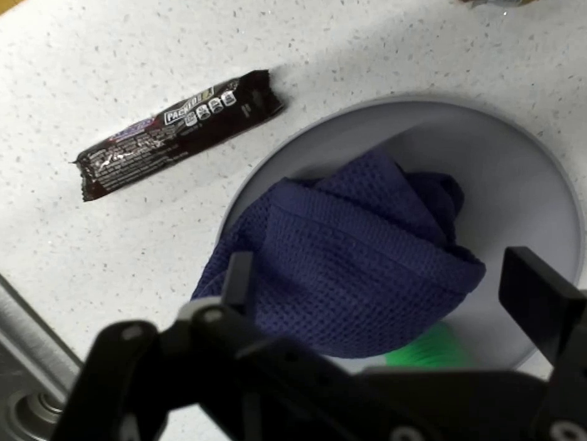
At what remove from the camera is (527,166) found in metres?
0.304

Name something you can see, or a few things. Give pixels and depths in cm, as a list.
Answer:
- cloth [350, 245]: 25.4 cm
- brown wrapped bar [179, 134]: 26.9 cm
- cup [429, 349]: 34.3 cm

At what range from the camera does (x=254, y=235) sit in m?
0.312

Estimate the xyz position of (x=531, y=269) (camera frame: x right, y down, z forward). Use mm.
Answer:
(72, 15, 139)

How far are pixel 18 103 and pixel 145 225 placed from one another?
0.362 feet

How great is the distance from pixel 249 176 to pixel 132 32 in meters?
0.110

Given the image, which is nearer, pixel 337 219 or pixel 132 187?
pixel 337 219

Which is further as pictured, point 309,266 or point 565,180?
point 565,180

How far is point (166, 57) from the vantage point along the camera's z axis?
27.9cm

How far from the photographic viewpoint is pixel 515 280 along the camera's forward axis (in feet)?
0.491

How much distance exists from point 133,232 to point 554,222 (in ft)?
0.982

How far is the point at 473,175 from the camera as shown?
31.2cm

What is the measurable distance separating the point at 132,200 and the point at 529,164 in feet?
0.887

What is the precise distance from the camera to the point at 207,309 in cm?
11.6

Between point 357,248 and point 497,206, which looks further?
point 497,206

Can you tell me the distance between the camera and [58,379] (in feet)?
1.285

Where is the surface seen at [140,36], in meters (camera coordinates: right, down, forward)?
(-0.092, -0.110, 0.273)

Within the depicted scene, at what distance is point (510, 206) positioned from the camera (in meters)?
0.322
